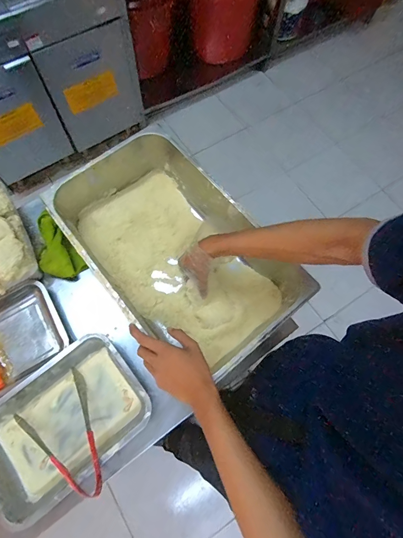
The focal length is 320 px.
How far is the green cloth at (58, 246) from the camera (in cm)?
75.3
